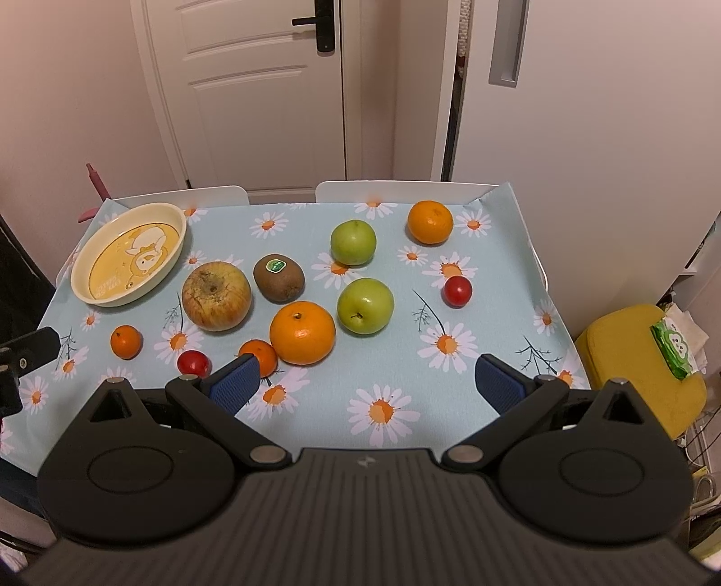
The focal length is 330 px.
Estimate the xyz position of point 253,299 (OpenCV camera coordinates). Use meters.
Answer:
(-0.127, 0.026, 0.366)

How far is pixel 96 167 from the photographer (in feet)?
2.732

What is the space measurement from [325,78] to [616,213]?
1055 mm

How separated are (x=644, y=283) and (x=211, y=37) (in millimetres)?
1688

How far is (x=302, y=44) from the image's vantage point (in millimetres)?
985

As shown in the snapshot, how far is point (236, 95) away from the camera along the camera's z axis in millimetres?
1119

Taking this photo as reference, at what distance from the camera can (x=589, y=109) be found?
0.412 metres

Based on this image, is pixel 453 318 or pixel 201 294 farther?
pixel 453 318

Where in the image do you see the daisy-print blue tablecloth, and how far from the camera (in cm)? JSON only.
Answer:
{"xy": [406, 406], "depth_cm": 28.5}

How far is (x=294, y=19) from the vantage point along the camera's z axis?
876 millimetres

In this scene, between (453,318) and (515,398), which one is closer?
(515,398)

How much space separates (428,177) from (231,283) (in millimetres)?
394

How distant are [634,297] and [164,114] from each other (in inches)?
74.12

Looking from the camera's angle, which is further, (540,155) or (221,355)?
(540,155)

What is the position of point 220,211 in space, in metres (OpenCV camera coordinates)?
(-0.222, -0.101, 0.476)

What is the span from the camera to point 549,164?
50.0cm

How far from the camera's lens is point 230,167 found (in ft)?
4.493

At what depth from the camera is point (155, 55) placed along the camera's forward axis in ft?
3.044
